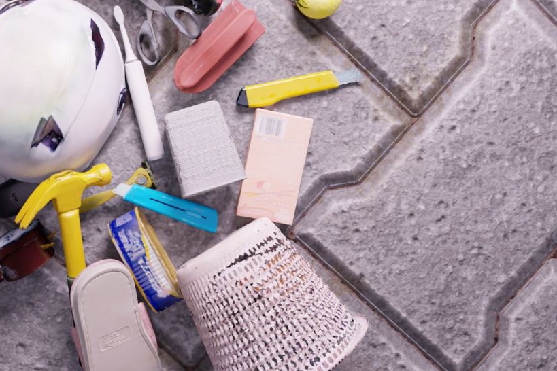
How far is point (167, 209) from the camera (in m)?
0.875
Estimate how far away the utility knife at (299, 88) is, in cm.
90.1
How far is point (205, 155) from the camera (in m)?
0.811
